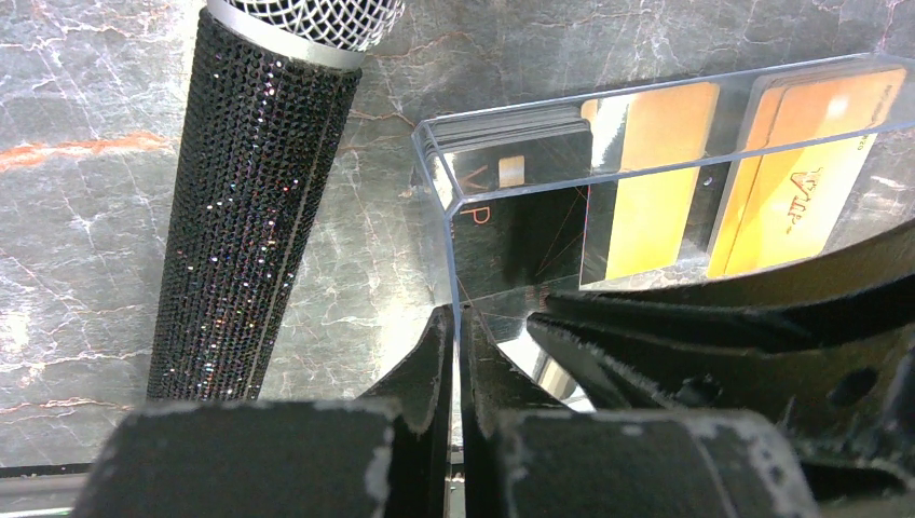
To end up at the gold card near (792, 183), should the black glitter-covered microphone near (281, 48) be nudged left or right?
right

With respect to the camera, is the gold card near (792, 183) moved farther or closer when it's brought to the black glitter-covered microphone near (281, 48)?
closer

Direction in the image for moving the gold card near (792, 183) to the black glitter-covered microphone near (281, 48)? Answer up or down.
up

